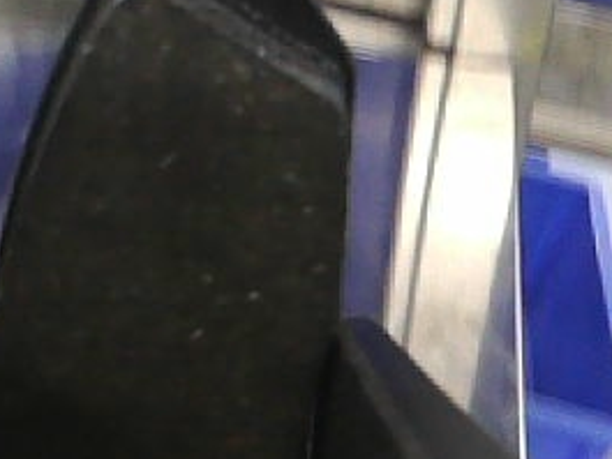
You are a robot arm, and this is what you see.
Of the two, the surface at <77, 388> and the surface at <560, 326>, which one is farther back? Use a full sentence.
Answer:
In this photo, of the surface at <77, 388> and the surface at <560, 326>, the more distant one is the surface at <560, 326>.
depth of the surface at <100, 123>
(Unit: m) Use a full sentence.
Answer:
Relative to the camera, the surface at <100, 123> sits at a depth of 0.106m.
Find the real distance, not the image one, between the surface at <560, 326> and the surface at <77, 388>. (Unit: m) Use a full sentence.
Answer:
The Euclidean distance from the surface at <560, 326> to the surface at <77, 388> measures 1.155m.
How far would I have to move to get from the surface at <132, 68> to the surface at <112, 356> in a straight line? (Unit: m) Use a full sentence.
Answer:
The distance from the surface at <132, 68> to the surface at <112, 356> is 0.029m.
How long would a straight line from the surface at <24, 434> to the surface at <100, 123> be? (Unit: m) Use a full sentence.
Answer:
The surface at <24, 434> and the surface at <100, 123> are 0.033m apart.
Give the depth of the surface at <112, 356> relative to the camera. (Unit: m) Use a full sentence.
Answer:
The distance between the lens and the surface at <112, 356> is 0.113m.
